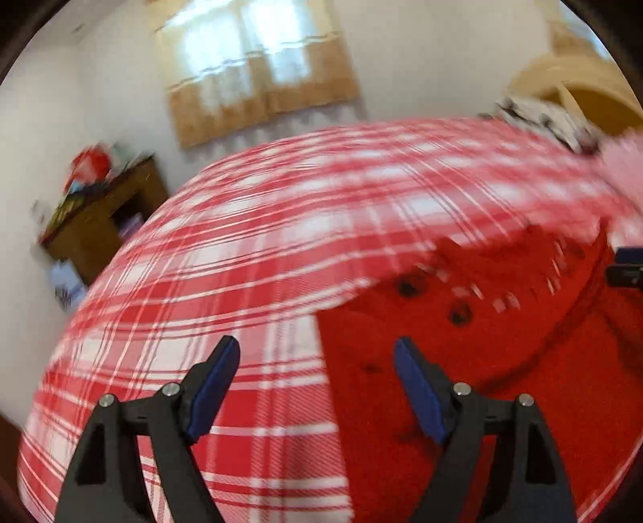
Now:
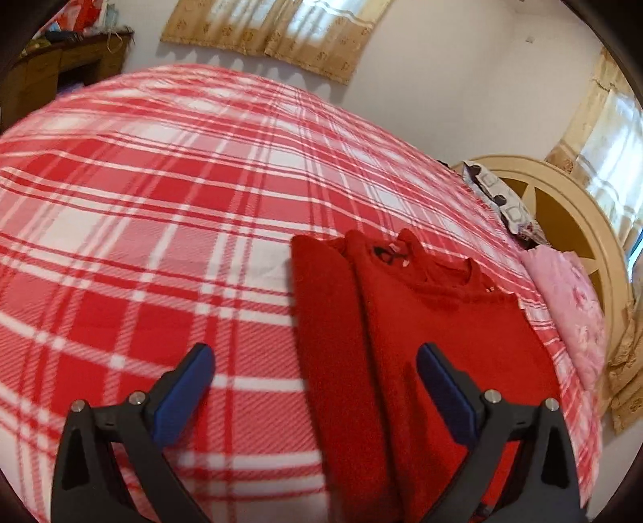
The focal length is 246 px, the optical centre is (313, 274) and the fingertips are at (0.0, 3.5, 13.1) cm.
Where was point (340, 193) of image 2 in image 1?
[368, 234]
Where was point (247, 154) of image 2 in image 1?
[281, 240]
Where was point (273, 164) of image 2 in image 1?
[304, 239]
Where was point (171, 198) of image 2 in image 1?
[232, 308]
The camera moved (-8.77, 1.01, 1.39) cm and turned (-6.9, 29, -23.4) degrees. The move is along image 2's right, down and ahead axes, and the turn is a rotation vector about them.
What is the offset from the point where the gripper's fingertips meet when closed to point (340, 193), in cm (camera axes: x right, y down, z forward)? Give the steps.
In image 1: (368, 234)
Lens distortion: small
With the camera's turn undone = (368, 234) rotated by (6.9, -29, 23.4) degrees = (262, 203)
Disparity in x = 262 − 340 = -78 px
Pixels from centre = 262 − 313 = -51 px
Depth = (focal length × move right − pixels from centre × move ahead) / disparity = (246 × (-8.77) − (-51) × 1.39) / (-78) = (-2157.42 − (-70.89)) / (-78) = -2086.53 / (-78) = 26.8 cm
Right of the camera ≈ 3.0 cm
Down from the camera ≈ -9.2 cm
Offset = (right, down, depth) − fingertips = (3.0, -9.2, 26.8) − (0.0, 3.5, 13.1) = (3.0, -12.7, 13.7) cm
Between the fingers? no
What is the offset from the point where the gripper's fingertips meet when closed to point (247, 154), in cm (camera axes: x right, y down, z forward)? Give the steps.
In image 1: (281, 240)
Lens distortion: too large to triangulate
Depth ≈ 25.3 cm
Right of the camera ≈ -7.7 cm
Down from the camera ≈ -13.9 cm
Offset = (right, down, depth) − fingertips = (-7.7, -13.9, 25.3) − (0.0, 3.5, 13.1) = (-7.7, -17.4, 12.2) cm
Between the fingers? no
